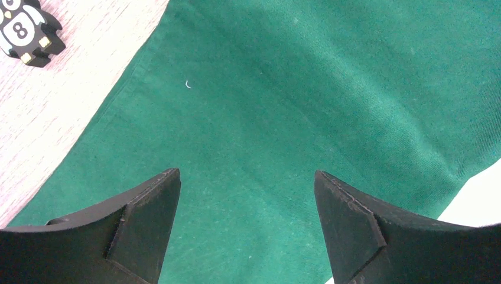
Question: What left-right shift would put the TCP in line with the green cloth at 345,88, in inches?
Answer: right 2.7in

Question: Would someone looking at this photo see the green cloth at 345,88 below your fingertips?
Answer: no

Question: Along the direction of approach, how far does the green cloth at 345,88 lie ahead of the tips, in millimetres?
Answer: 60mm

